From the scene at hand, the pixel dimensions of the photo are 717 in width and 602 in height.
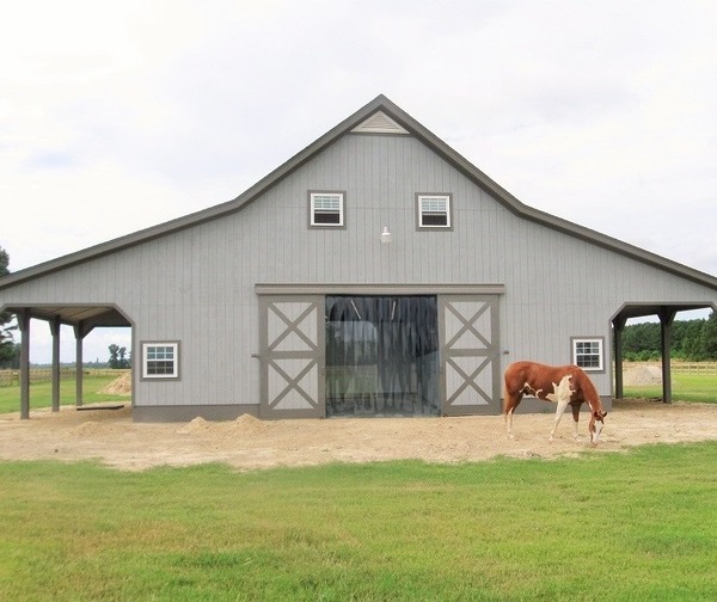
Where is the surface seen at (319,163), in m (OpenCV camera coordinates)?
(-0.93, -3.32, 18.14)

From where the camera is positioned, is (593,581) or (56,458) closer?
(593,581)

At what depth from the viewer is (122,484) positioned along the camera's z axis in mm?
9367

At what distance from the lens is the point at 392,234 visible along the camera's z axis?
59.9 feet

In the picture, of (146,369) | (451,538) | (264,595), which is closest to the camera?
(264,595)

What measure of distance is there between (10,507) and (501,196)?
13498mm

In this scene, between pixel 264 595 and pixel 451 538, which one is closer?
pixel 264 595

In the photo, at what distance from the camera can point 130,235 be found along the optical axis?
17.1 metres

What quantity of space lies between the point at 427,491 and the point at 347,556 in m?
2.85

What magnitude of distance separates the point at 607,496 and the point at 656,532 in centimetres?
166

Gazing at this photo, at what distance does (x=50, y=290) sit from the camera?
671 inches

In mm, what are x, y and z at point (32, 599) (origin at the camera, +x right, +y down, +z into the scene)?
(-2181, 1997, 5059)

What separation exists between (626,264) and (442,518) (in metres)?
13.5

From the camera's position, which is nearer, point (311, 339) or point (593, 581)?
point (593, 581)

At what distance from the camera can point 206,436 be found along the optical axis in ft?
47.8

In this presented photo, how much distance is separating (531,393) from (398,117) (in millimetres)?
7985

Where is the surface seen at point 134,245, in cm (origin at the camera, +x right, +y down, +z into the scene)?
(-513, -127, 1728)

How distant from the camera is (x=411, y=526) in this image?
695 centimetres

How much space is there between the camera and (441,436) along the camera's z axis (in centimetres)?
1412

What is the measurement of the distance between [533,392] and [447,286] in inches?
208

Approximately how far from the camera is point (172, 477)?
989 cm

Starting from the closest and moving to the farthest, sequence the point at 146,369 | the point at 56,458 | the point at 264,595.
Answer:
the point at 264,595
the point at 56,458
the point at 146,369

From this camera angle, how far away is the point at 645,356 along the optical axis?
224 feet
